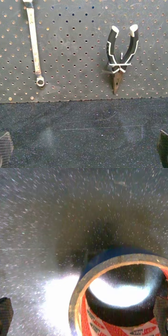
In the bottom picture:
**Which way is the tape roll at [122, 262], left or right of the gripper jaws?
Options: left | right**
right

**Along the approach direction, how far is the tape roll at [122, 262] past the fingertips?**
0.6 centimeters

